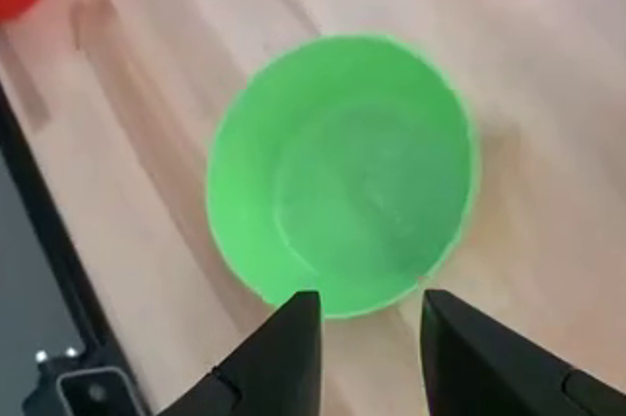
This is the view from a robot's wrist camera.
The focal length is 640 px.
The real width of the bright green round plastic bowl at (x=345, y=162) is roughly 11.8 centimeters.
